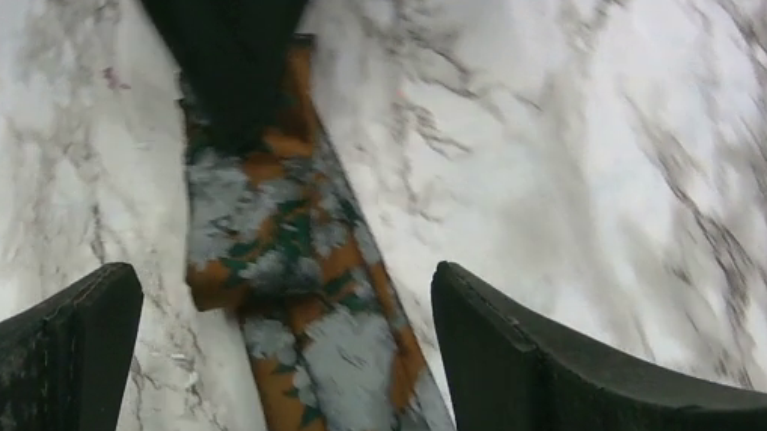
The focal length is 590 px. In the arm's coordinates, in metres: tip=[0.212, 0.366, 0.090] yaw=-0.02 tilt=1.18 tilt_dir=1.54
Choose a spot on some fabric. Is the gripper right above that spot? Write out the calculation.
Fabric: at (285, 256)
Spot straight below the gripper: (287, 308)
Offset right in the image ≈ 0.000 m
Offset up in the image ≈ 0.014 m
Image right, in the arm's axes = (cos(yaw), sin(yaw)) = (cos(-0.02), sin(-0.02)) = (1.000, -0.020)
Image up, in the arm's axes = (-sin(yaw), cos(yaw)) = (0.020, 1.000)
Move = offset right × image right + offset up × image up = 0.000 × (1.000, -0.020) + 0.014 × (0.020, 1.000) = (0.000, 0.014) m
New position = tip + move = (0.212, 0.366) + (0.000, 0.014) = (0.212, 0.380) m
Length of the move = √(0.000² + 0.014²) = 0.014 m
Lined up (within 0.02 m)? 0.014 < 0.02, so yes
